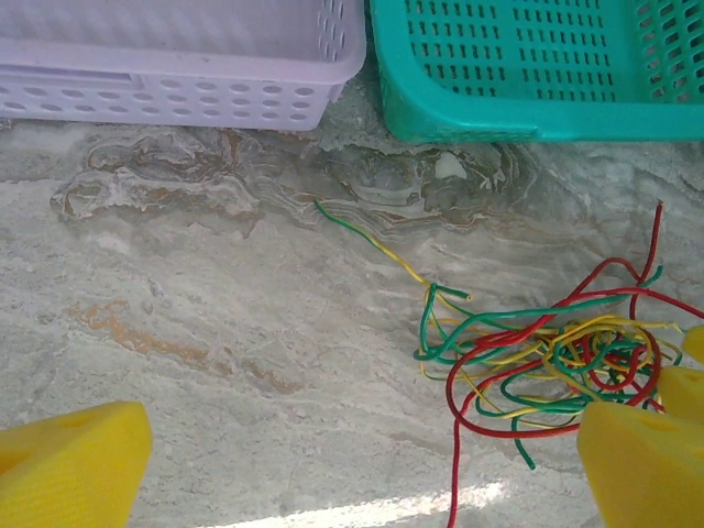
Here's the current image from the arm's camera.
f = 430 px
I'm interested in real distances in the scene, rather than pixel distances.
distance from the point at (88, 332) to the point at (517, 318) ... 0.241 m.
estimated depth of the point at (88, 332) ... 0.218 m.
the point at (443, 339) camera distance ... 0.260 m.
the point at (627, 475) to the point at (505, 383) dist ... 0.191 m.
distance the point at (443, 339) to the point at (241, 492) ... 0.140 m.
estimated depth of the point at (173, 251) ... 0.232 m.
